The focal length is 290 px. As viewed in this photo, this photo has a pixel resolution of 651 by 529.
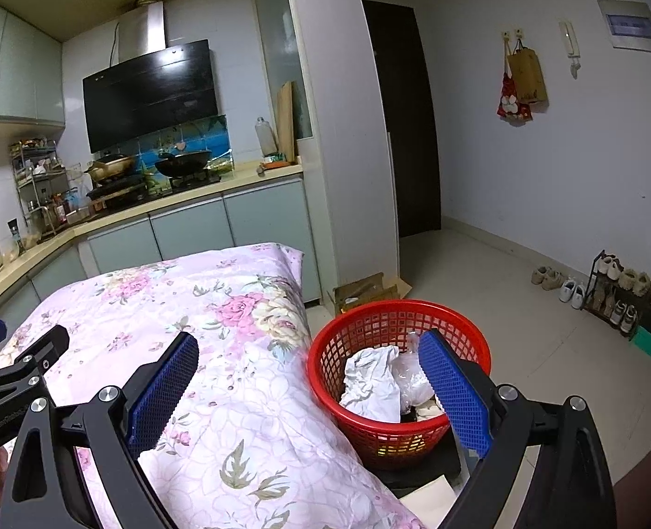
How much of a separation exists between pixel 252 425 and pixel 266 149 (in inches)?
64.11

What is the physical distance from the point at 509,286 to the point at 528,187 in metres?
0.68

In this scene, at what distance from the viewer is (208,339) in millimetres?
332

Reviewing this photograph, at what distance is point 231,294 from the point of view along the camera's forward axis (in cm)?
43.0

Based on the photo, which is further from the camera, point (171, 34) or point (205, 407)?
point (171, 34)

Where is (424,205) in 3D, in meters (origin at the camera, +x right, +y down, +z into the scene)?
(0.850, -0.501, 2.318)

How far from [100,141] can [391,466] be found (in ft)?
6.35

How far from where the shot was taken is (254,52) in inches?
55.60

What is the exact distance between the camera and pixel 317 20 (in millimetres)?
804

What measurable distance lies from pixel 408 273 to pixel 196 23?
2162 millimetres

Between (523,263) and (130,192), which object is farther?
(523,263)

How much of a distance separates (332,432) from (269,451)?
0.06 metres

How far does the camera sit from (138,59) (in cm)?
107.8

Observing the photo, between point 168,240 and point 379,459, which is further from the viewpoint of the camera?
point 168,240

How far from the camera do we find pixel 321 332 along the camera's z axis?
34.4 cm

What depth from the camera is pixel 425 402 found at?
30.9cm

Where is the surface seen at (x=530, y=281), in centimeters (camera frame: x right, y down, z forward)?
(127.1, 11.0, 143.9)

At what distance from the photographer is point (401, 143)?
6.731ft

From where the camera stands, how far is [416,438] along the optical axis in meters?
0.24

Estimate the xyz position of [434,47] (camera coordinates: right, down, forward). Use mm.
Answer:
(906, -1724, 1681)

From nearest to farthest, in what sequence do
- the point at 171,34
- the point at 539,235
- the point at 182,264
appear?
the point at 182,264
the point at 171,34
the point at 539,235

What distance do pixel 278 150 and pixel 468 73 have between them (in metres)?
1.50

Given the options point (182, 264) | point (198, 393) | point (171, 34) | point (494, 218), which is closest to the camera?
point (198, 393)
